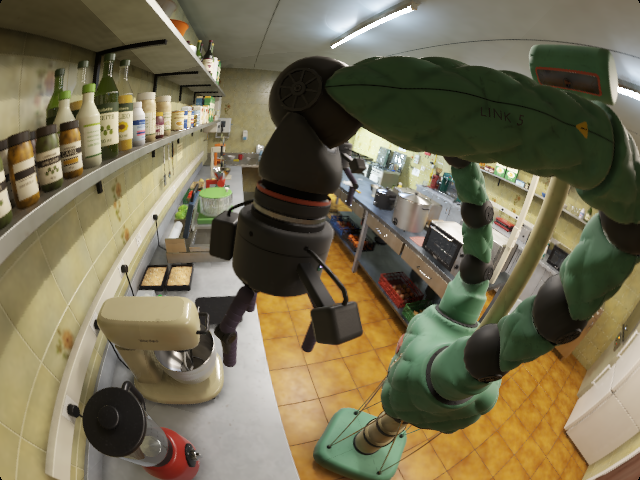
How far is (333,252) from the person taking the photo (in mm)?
3369

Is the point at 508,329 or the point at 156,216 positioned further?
the point at 156,216

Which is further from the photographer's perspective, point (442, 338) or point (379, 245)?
point (379, 245)

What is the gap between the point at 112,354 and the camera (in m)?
0.590

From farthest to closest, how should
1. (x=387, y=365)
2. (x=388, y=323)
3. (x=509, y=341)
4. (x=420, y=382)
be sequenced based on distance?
(x=388, y=323), (x=387, y=365), (x=420, y=382), (x=509, y=341)

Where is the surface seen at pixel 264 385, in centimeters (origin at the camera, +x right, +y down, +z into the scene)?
(-19.3, 50.6, 71.4)

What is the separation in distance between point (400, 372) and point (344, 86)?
64.9 cm

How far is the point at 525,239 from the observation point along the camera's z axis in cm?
244.1

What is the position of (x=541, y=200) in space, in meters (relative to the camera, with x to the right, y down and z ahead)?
(3.240, -0.578, 2.418)

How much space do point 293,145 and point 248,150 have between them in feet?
14.463

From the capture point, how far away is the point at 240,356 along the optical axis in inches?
31.57

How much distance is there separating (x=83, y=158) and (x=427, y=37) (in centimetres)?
207.0

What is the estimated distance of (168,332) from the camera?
1.589 ft

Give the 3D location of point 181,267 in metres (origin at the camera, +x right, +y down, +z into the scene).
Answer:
(-0.749, 0.149, 1.146)

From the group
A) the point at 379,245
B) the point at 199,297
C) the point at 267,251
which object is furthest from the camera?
the point at 379,245

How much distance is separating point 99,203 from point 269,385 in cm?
92.5

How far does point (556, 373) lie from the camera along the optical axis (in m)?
1.529

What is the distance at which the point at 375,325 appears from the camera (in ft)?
7.319

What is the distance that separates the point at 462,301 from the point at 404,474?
1.394 meters

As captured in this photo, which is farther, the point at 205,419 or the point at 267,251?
the point at 205,419

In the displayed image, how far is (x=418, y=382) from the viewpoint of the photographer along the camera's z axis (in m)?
0.485

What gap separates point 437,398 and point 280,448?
1.556 feet

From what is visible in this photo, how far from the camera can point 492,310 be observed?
0.491 meters
